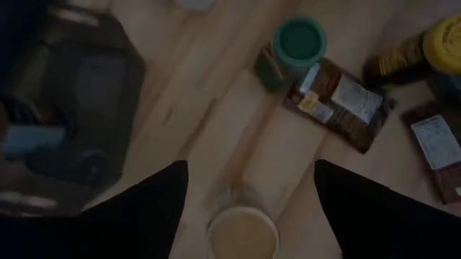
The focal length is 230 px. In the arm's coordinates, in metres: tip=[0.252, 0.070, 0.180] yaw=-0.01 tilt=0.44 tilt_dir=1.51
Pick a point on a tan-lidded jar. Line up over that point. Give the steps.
Tan-lidded jar: at (242, 232)
Going straight down, the gripper lands at: (237, 160)
Offset right in the image: about 0.000 m
Offset up in the image: about -0.052 m
Image right, in the arm's axes = (cos(yaw), sin(yaw)) = (cos(-0.01), sin(-0.01)) = (1.000, -0.010)
Image up, in the arm's axes = (-sin(yaw), cos(yaw)) = (0.010, 1.000)
Move = offset right * image right + offset up * image up = 0.000 * (1.000, -0.010) + (-0.052) * (0.010, 1.000) = (-0.001, -0.052) m
Goal = tip + move = (0.252, 0.070) + (-0.001, -0.052) = (0.251, 0.018) m
Length of the move = sqrt((-0.001)^2 + (-0.052)^2) = 0.052 m
Already lined up (within 0.02 m)? 0.052 >= 0.02, so no
